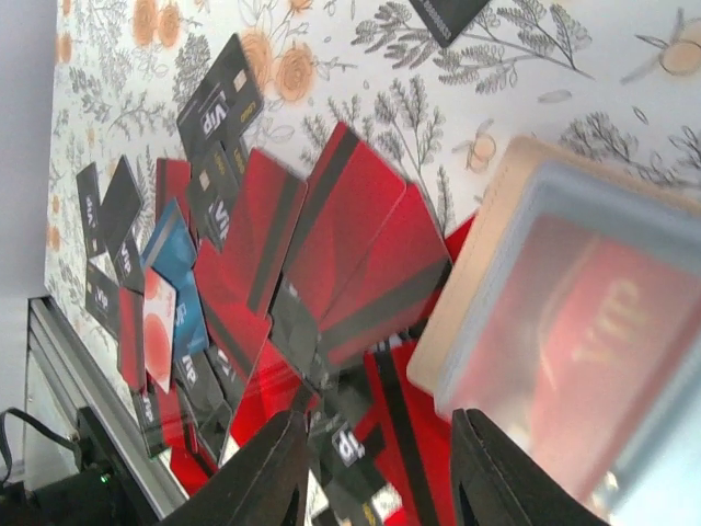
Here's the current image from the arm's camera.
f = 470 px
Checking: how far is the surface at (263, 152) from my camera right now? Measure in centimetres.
around 26.8 cm
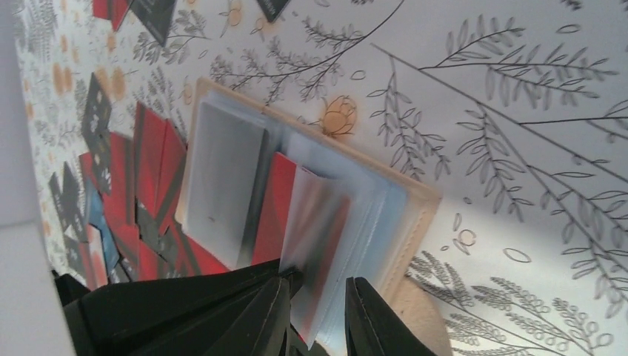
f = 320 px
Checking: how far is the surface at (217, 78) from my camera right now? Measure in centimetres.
around 19.7 cm
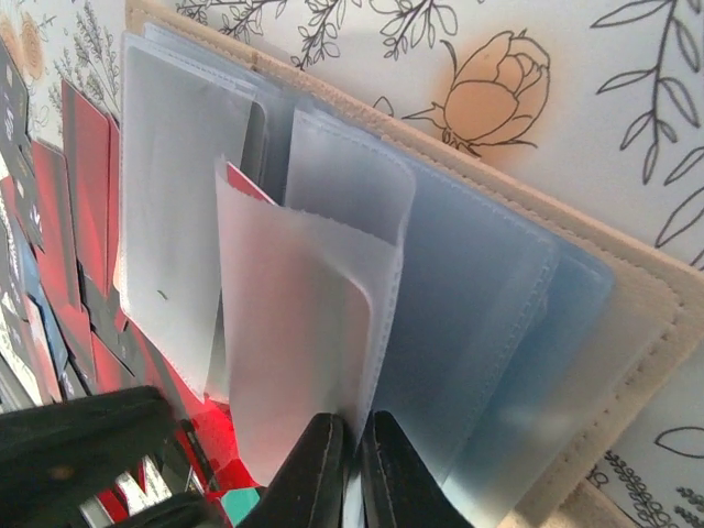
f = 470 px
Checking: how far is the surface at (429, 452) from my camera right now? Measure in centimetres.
around 9.8 cm
